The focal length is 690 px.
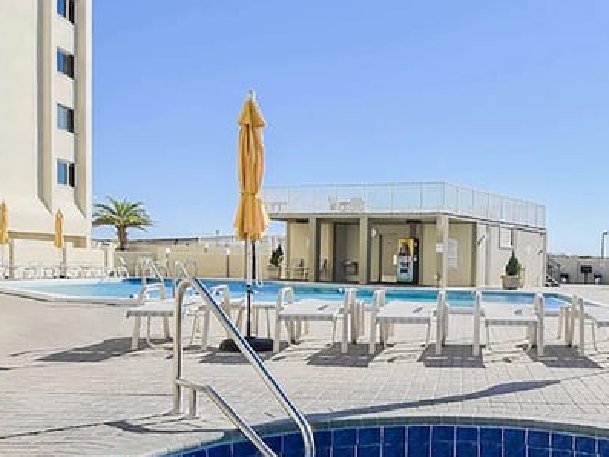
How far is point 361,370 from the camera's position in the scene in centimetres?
696

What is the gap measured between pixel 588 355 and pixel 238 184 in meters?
4.85

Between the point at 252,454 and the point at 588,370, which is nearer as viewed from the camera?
the point at 252,454

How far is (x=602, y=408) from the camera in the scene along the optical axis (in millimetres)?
5010

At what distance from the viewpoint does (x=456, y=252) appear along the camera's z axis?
26.0 metres

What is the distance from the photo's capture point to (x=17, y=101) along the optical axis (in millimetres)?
25447

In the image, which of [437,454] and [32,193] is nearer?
[437,454]

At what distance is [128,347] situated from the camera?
8545mm

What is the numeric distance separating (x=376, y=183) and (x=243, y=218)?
55.9 ft

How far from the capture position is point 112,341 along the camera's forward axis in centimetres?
914

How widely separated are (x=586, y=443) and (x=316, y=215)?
73.1 feet

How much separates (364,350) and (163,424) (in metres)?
4.20

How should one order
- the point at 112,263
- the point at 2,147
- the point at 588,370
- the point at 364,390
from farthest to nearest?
the point at 112,263 > the point at 2,147 > the point at 588,370 > the point at 364,390

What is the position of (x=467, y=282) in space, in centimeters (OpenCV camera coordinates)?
(615, 206, 2560)

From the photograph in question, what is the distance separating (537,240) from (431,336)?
67.3 feet

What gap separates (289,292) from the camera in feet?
31.6

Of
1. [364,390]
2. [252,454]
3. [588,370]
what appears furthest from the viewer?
[588,370]

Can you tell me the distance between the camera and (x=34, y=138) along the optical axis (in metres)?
26.2

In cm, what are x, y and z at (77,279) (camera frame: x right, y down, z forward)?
(-779, 186, 2492)

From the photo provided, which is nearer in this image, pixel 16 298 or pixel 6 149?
pixel 16 298

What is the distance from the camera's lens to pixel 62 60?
28289mm

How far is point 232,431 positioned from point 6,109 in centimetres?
2332

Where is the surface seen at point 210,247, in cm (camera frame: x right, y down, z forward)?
(-410, 93, 3161)
